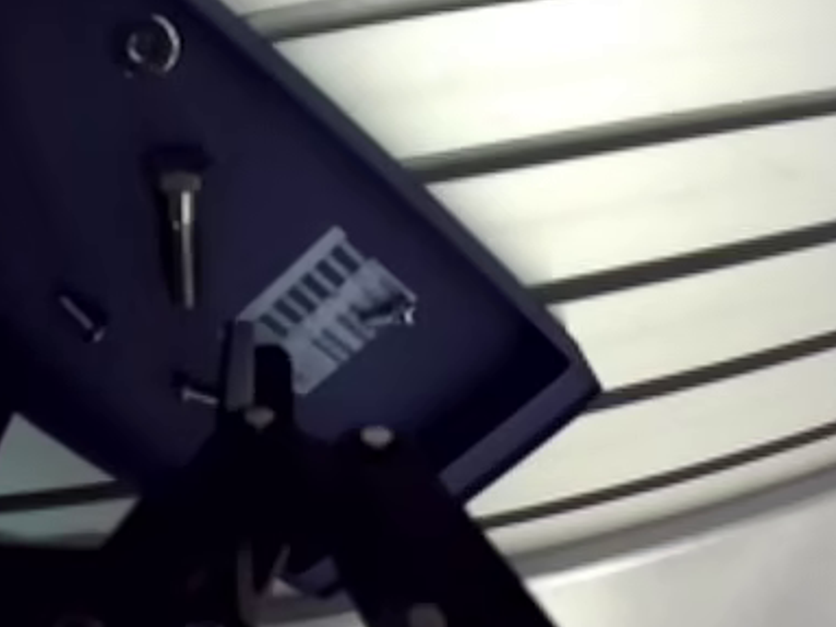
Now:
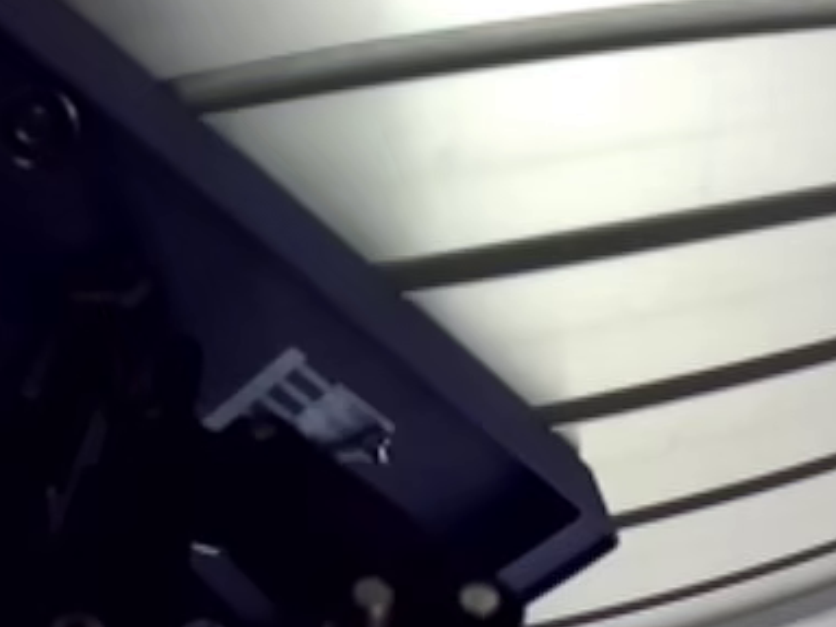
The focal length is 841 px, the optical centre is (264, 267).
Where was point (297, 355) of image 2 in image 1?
[340, 233]
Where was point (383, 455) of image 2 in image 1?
[409, 319]
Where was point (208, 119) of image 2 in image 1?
[275, 45]
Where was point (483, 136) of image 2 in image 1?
[479, 59]
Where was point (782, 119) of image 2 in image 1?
[712, 48]
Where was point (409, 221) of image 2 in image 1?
[424, 126]
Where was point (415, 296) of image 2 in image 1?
[430, 187]
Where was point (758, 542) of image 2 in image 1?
[729, 428]
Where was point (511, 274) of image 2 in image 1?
[504, 171]
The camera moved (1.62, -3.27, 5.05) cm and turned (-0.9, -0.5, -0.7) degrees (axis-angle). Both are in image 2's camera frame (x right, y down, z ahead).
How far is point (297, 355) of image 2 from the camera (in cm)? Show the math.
In image 1: (340, 233)
Lens distortion: small
Corrected for the turn = (340, 233) rotated by (0.9, 0.5, 0.7) degrees = (348, 221)
Shift in y = 221 - 355 = -134 px
Pixels from centre = 221 - 267 = -46 px
Depth = (focal length × move down - pixels from centre × move ahead) / shift = (841 × (-3.27) - (-46) × 5.05) / (-134) = (-2750.07 - (-232.3)) / (-134) = -2517.77 / (-134) = 18.8 cm
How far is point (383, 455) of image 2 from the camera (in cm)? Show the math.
In image 1: (409, 319)
Lens distortion: small
Corrected for the turn = (409, 319) rotated by (0.9, 0.5, 0.7) degrees = (416, 308)
Shift in y = 308 - 455 = -147 px
Pixels from centre = 308 - 267 = 41 px
Depth = (focal length × move down - pixels from centre × move ahead) / shift = (841 × (-3.27) - 41 × 5.05) / (-147) = (-2750.07 - 207.05) / (-147) = -2957.12 / (-147) = 20.1 cm
